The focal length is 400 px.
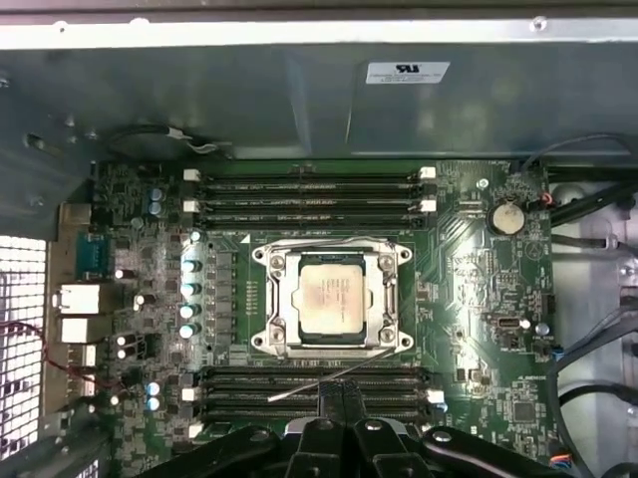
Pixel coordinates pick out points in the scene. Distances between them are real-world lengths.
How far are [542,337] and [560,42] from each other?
19.5 centimetres

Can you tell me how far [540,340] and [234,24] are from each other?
24.9cm

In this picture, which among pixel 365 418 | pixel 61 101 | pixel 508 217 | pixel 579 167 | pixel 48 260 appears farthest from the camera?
pixel 579 167

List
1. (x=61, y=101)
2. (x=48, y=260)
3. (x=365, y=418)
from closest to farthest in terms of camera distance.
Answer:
1. (x=365, y=418)
2. (x=61, y=101)
3. (x=48, y=260)

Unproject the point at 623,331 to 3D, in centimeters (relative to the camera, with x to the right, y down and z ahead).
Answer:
(15.4, 4.4, 19.6)

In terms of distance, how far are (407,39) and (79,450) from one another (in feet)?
0.89

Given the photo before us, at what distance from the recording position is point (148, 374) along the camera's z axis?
0.25m

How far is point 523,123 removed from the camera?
202 mm

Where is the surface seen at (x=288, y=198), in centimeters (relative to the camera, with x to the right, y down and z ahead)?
(-1.8, -2.9, 25.8)

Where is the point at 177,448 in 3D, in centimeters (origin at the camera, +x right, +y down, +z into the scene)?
(-8.8, 13.0, 24.8)

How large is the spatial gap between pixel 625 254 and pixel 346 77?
9.25 inches

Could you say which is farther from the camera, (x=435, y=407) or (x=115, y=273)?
(x=115, y=273)

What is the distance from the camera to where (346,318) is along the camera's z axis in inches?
9.67

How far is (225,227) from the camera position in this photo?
258 millimetres

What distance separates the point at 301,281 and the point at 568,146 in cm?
18.5

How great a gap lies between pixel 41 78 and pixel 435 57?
0.483ft

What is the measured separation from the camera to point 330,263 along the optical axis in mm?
250

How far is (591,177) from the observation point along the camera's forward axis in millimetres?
272

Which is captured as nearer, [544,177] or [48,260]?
[48,260]

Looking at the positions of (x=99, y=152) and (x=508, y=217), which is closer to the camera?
(x=99, y=152)

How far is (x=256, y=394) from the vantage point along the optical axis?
9.78 inches

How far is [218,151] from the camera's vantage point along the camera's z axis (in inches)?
9.98

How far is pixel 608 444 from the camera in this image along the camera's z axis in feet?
0.84
